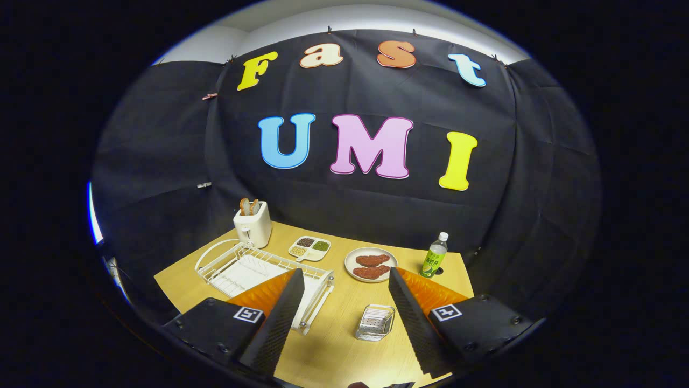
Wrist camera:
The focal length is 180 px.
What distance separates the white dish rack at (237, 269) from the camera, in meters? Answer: 0.501 meters
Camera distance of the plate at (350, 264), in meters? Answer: 0.598 meters
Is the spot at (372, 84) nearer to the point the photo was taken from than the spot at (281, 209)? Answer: Yes
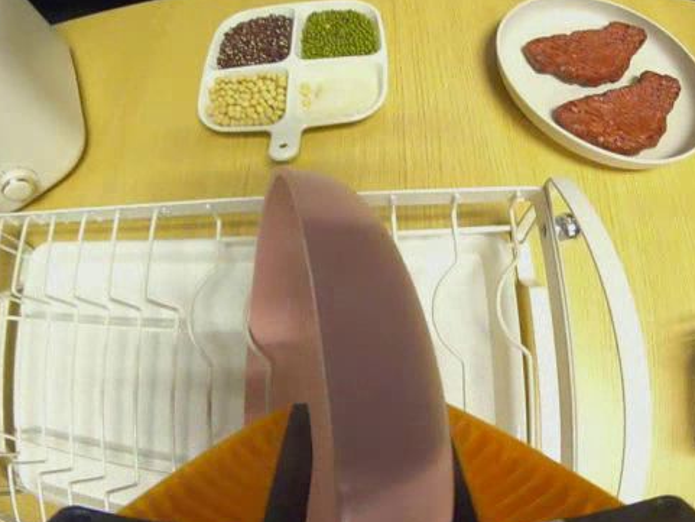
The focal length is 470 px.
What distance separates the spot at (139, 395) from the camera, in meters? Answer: 0.288 meters
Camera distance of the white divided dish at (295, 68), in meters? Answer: 0.352 meters
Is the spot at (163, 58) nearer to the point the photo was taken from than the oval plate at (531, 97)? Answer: No
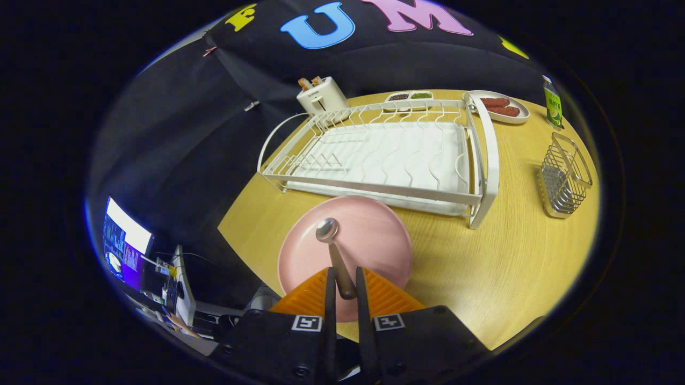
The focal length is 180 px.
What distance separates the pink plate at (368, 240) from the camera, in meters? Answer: 0.223 meters
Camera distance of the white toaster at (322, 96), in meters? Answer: 0.431 meters
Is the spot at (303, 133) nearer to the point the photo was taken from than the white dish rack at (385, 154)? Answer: No
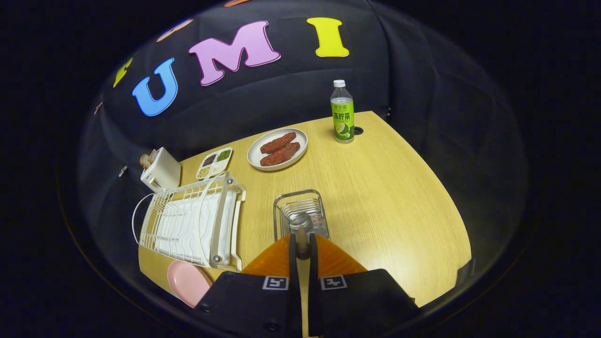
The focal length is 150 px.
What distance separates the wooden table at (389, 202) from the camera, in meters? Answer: 0.277 meters
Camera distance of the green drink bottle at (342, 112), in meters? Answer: 0.364 meters
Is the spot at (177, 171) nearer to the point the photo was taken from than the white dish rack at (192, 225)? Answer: No
